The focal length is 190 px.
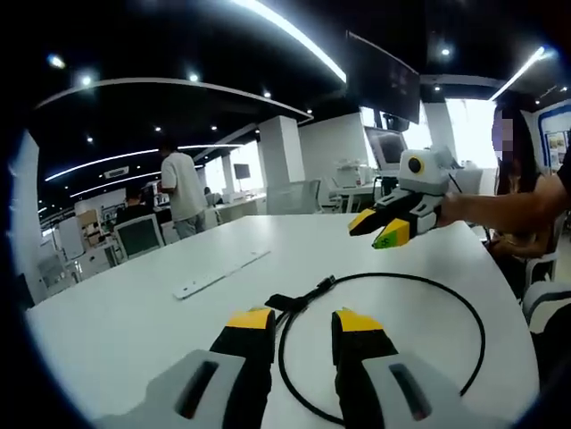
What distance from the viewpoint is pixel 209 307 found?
28.3cm

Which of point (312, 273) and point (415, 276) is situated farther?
point (312, 273)

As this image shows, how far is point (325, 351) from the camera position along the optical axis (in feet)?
0.579

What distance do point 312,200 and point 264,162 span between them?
2.541 m

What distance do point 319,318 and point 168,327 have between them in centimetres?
25.4

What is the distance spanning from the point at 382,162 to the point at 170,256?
3.180ft

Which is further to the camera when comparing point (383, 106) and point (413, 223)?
point (383, 106)

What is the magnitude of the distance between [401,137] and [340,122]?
3.965 m

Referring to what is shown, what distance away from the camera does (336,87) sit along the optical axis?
3118mm

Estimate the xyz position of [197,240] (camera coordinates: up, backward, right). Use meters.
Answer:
(-0.091, -0.772, -0.474)

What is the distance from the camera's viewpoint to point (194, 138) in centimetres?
411.2

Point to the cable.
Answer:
[384, 274]

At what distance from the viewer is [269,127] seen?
409.9 centimetres

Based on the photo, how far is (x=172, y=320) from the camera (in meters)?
0.240

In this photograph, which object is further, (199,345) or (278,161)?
(278,161)

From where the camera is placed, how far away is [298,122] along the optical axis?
4.660 meters

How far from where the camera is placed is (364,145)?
4104 mm

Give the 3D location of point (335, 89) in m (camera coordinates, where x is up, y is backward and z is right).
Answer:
(2.751, -3.224, 0.736)

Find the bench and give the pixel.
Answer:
[133,304]
